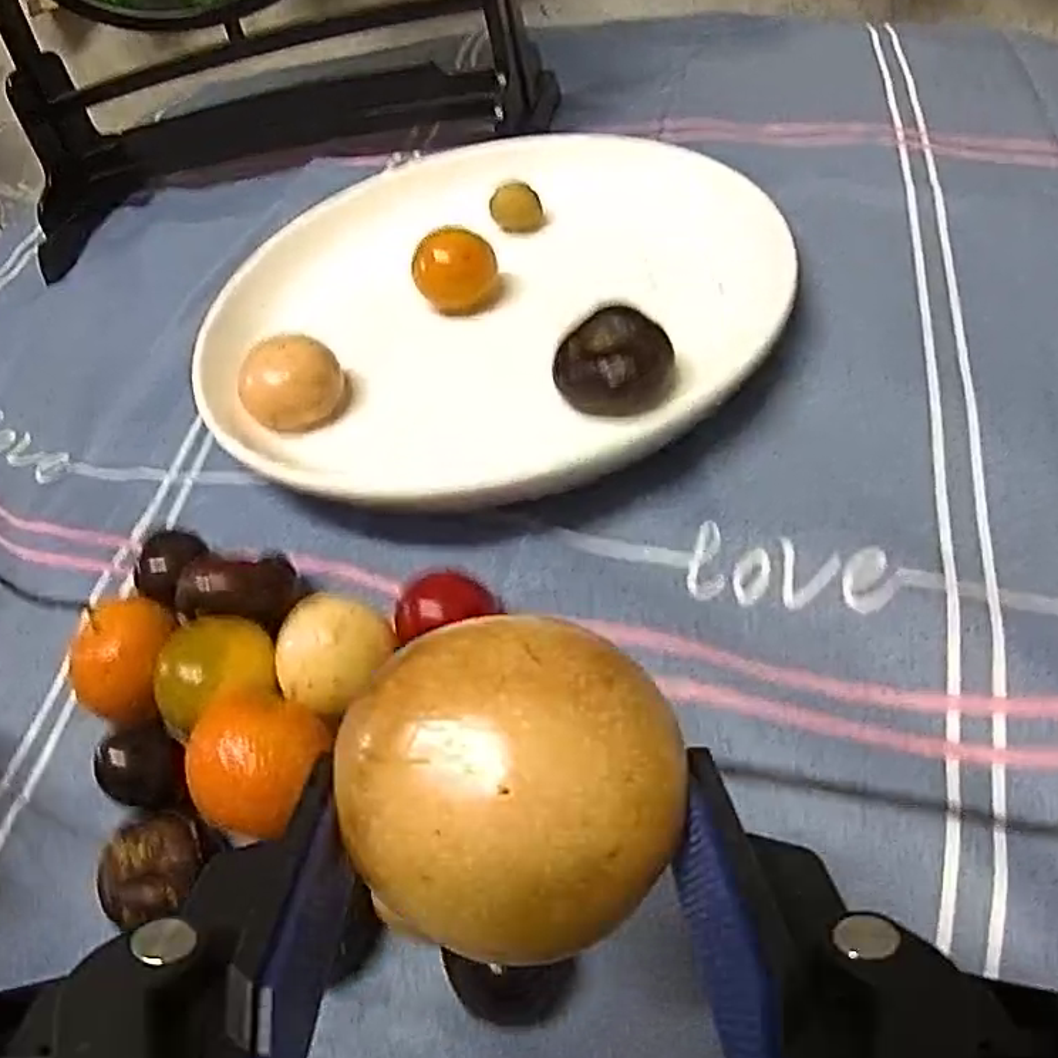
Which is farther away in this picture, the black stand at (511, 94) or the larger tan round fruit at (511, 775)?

black stand

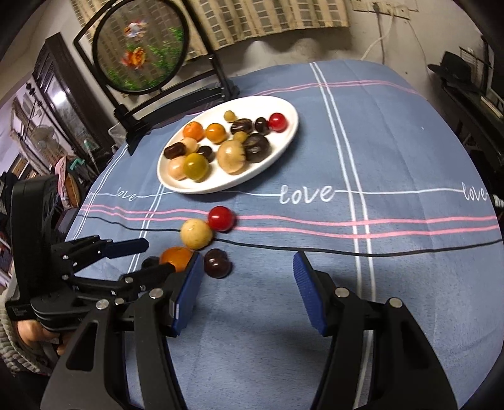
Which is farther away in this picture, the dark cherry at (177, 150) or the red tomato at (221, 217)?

dark cherry

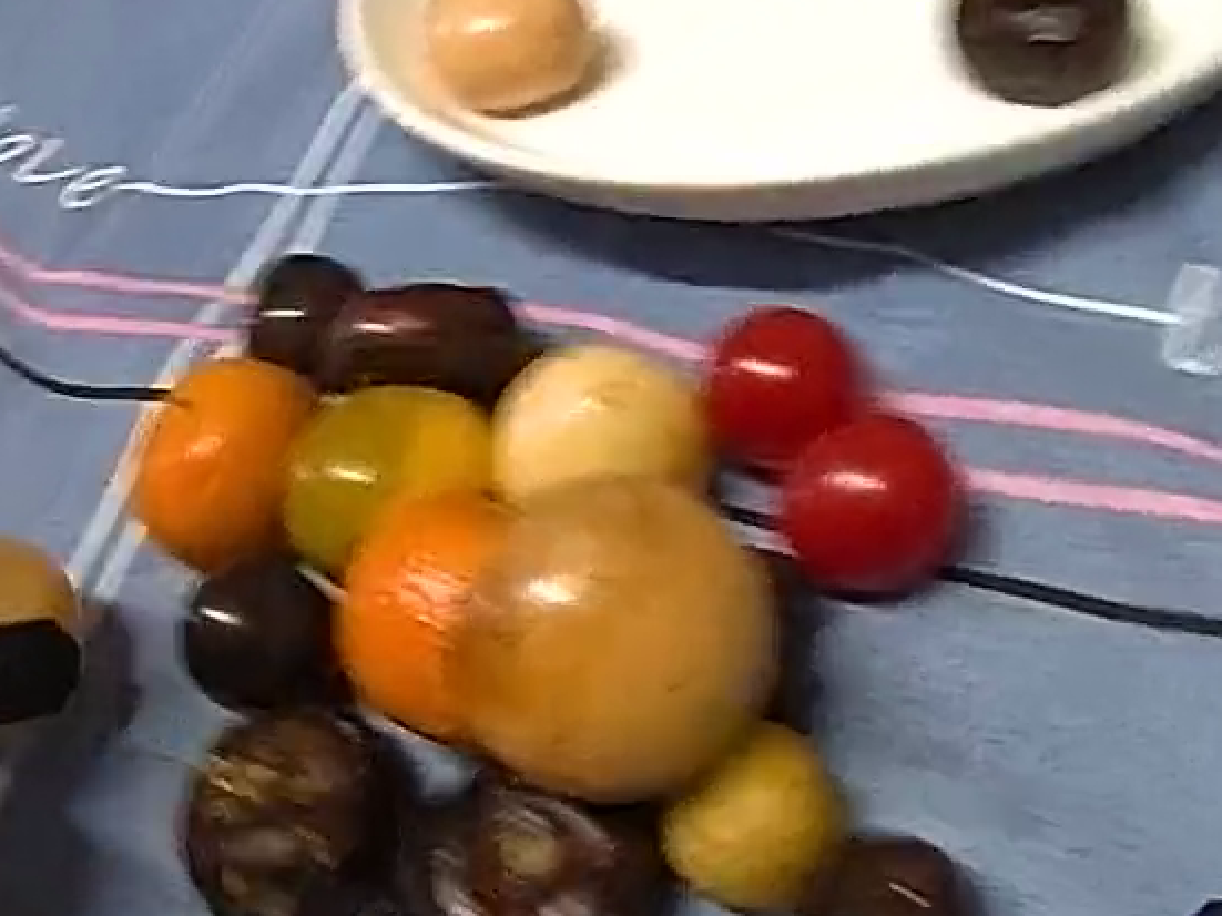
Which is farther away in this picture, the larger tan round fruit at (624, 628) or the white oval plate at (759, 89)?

white oval plate

